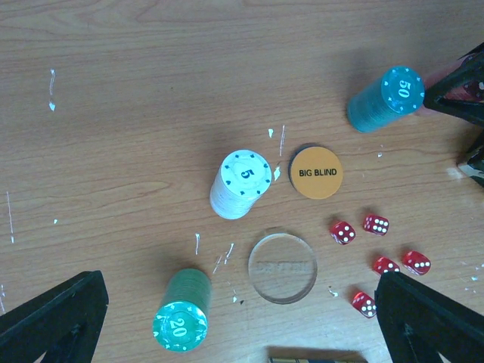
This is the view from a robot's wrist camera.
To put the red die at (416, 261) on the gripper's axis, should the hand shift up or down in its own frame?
down
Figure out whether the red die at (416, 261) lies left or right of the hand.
right
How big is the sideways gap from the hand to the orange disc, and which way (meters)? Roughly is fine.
0.07m to the right
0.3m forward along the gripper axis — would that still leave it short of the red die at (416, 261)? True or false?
false
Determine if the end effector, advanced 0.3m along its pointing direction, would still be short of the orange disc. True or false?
false
